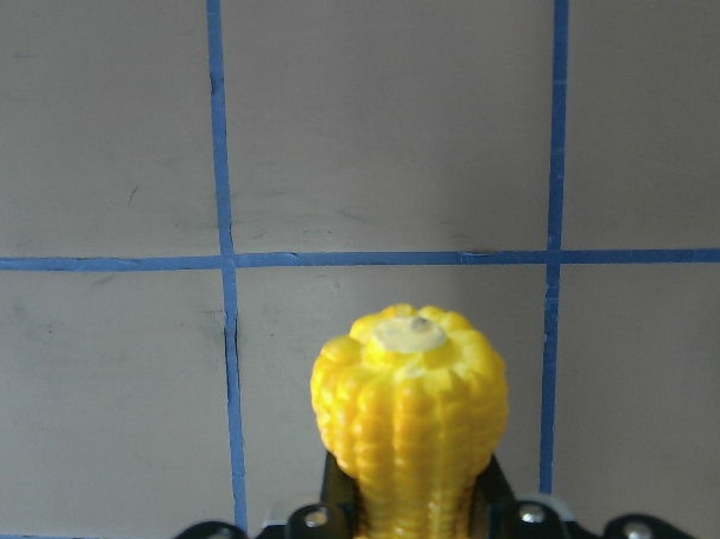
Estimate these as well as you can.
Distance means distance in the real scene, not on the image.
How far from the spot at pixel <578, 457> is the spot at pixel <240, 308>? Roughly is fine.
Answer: 11 inches
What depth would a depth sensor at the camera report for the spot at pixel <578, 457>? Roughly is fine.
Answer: 16 inches
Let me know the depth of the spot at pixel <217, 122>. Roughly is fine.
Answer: 15 inches
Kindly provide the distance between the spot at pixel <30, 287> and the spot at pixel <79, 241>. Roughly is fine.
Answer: 2 inches
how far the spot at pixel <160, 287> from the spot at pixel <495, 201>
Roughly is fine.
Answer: 10 inches
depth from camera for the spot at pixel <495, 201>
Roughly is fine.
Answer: 15 inches
